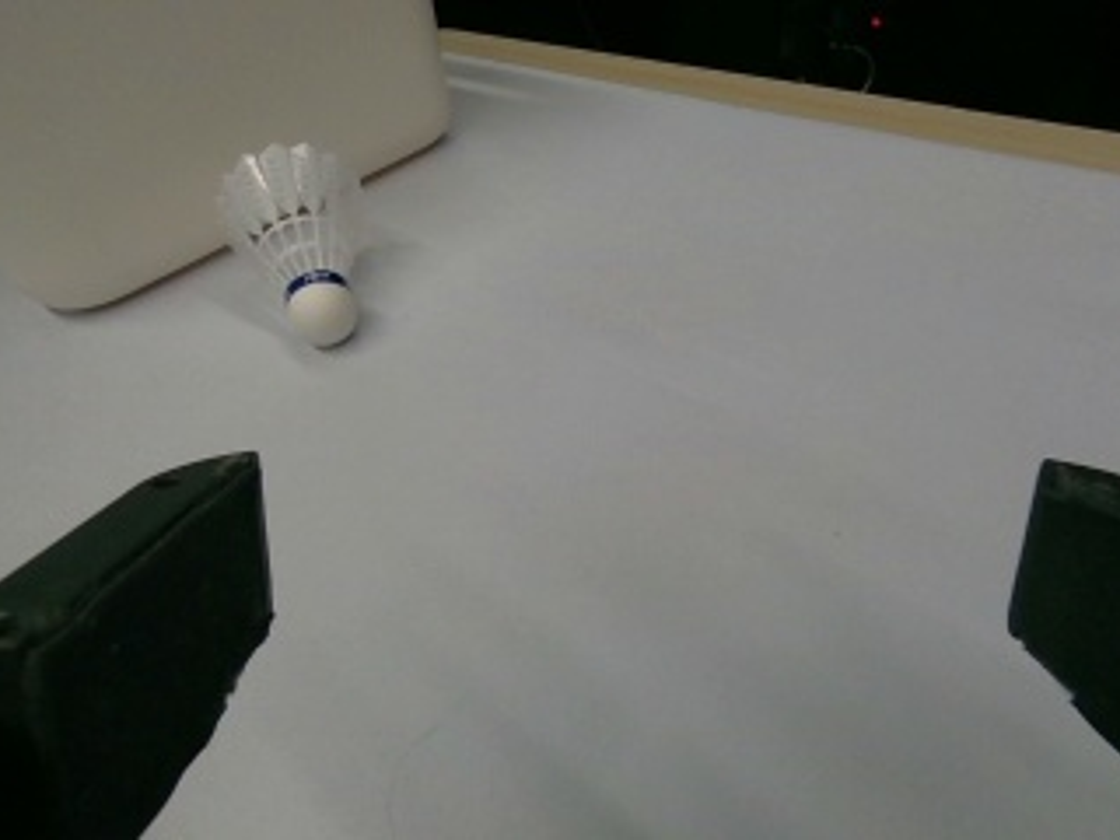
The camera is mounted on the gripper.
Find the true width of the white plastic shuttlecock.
About 4.9 cm, judging by the image.
